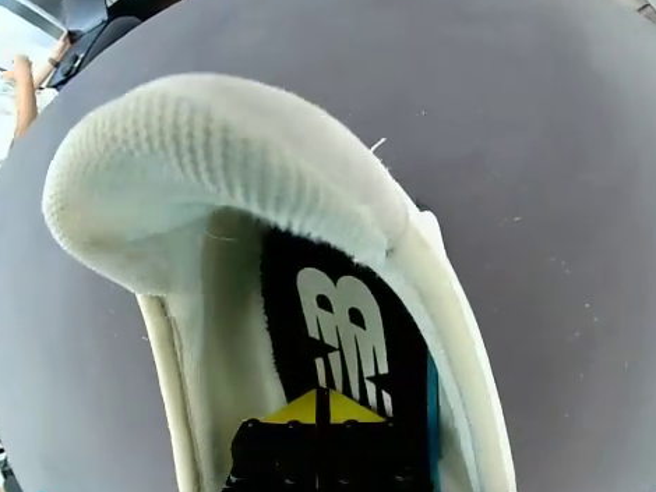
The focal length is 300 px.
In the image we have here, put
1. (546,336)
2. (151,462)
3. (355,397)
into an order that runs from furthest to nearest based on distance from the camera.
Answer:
(151,462) → (546,336) → (355,397)

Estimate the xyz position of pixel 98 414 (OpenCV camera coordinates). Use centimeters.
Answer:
(-19.1, 13.2, 15.7)

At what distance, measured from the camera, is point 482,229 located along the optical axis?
5.01 inches

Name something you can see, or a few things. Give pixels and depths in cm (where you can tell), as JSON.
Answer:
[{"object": "white padded collar", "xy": [203, 147]}, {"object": "black insole", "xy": [342, 336], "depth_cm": 9.6}]

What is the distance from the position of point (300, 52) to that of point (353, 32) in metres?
0.038

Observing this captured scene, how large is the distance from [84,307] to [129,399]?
0.083m

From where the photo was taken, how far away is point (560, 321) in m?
0.112

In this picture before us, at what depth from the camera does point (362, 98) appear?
0.488 feet

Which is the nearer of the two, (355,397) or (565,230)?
(355,397)

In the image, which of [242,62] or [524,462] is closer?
[524,462]

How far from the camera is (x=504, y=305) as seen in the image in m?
0.120

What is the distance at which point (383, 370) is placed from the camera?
0.088 m

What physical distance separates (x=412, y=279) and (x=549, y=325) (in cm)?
11.0

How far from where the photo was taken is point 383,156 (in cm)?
14.2

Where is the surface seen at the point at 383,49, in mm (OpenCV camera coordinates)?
(34, -123, 152)

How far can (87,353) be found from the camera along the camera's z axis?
166 millimetres

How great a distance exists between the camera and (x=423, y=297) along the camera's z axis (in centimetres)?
6.1

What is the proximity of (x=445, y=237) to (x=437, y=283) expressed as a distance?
0.077m
